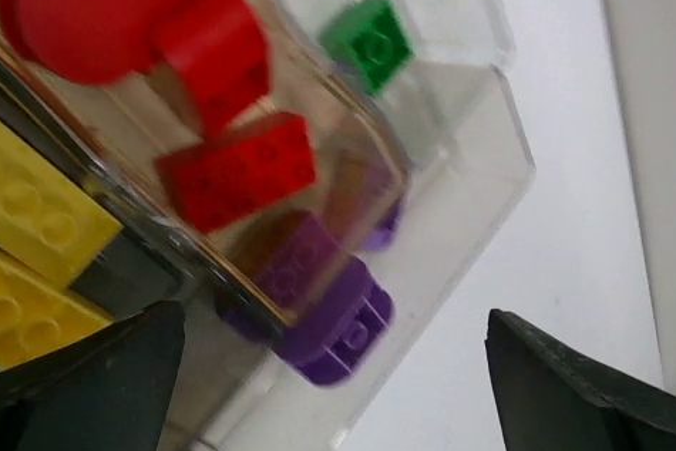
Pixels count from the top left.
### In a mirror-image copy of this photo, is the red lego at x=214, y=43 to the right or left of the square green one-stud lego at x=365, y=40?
Right

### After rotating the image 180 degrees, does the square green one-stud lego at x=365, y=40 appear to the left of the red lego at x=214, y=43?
Yes

